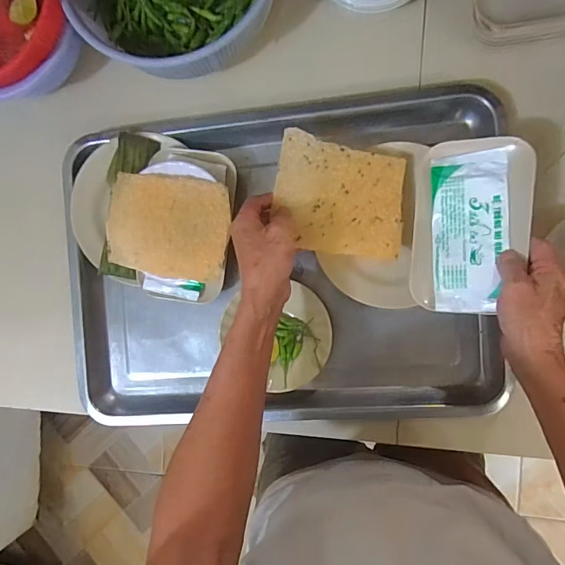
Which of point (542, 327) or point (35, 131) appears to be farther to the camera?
point (35, 131)

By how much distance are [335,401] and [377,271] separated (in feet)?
0.515

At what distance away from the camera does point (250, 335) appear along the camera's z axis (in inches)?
14.54

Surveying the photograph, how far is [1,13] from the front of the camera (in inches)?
20.07

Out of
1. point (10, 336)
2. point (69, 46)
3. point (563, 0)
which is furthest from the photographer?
point (10, 336)

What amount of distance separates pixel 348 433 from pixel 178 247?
0.287m

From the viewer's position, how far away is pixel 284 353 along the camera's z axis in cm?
50.1

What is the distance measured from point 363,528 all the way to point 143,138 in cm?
44.1

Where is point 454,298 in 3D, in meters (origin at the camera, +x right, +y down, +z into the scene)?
(0.165, 0.017, 0.428)

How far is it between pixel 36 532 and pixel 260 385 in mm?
1338

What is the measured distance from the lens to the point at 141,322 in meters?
0.535

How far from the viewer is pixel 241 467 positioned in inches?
13.63

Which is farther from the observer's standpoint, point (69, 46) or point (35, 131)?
point (35, 131)

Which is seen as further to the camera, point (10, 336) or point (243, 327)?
point (10, 336)

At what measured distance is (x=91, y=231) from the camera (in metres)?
0.519

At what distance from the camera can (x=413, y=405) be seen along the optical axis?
0.489 meters

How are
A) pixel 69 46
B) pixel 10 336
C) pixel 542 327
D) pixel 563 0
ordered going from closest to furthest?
pixel 542 327 → pixel 563 0 → pixel 69 46 → pixel 10 336

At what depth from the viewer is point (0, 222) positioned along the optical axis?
1.909 feet

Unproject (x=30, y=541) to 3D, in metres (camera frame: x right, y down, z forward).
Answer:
(-0.753, 0.773, 1.254)

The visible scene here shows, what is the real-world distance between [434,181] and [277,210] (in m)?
0.159

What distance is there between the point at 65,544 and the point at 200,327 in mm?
1279

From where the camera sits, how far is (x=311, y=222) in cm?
45.4

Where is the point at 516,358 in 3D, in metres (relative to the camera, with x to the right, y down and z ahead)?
(0.195, 0.064, 0.367)
